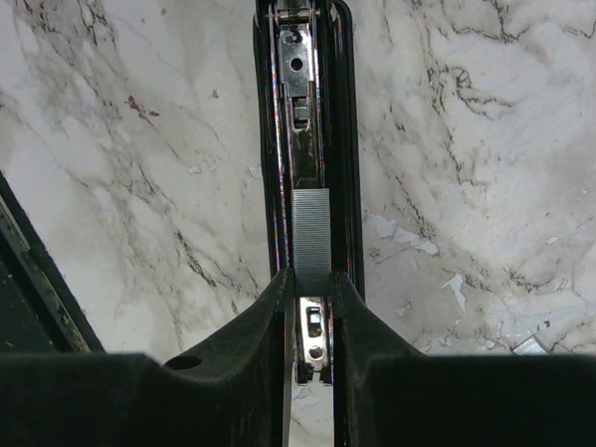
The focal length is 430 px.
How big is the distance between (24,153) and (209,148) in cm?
8.6

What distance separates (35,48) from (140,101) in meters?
0.048

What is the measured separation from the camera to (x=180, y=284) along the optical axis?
208mm

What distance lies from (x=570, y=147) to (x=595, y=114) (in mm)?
15

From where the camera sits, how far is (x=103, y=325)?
222 mm

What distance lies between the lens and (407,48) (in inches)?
6.36

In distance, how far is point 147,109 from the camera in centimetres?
18.6

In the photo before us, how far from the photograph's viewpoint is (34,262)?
0.728 feet

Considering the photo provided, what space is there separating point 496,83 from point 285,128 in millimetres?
84

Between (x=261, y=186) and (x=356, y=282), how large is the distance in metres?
0.058

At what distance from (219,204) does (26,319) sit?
125 mm

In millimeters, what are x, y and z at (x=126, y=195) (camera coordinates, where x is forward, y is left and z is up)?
(199, 76, 13)

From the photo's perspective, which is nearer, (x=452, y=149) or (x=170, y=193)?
(x=452, y=149)

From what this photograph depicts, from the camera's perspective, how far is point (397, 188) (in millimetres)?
178

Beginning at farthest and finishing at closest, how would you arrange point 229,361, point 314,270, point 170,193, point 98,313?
1. point 98,313
2. point 170,193
3. point 314,270
4. point 229,361

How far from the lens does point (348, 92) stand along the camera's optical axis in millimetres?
164

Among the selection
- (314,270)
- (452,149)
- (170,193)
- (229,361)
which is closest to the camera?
(229,361)

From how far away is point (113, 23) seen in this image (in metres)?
0.178

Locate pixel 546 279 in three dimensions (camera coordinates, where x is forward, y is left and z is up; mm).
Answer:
(178, -108, -24)

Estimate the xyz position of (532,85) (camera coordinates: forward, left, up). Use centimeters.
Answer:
(15.8, -9.0, 5.3)

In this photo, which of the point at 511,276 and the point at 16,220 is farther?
the point at 16,220

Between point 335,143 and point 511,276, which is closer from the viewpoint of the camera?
point 335,143

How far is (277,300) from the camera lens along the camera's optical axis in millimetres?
112
